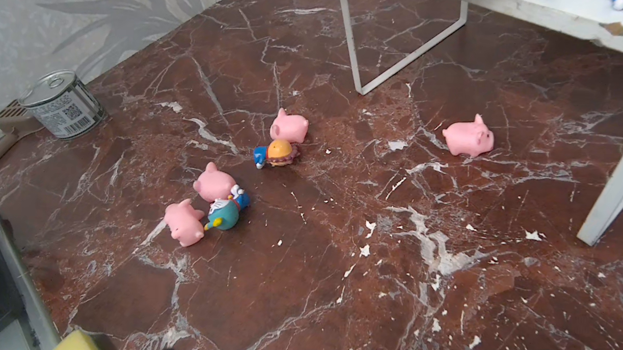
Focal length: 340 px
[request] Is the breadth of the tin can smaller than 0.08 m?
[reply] No
